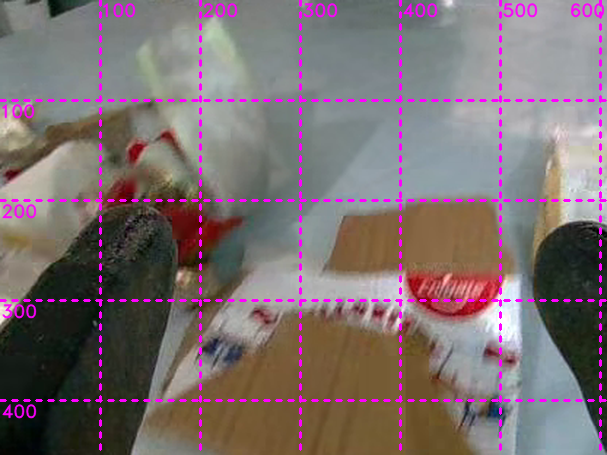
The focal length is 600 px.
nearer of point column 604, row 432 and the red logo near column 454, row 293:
point column 604, row 432
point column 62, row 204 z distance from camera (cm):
27.5
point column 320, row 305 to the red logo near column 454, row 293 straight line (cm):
5.0
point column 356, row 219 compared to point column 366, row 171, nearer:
point column 356, row 219
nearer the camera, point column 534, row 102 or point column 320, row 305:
point column 320, row 305
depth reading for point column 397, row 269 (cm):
23.3
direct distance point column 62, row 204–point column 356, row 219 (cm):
13.6
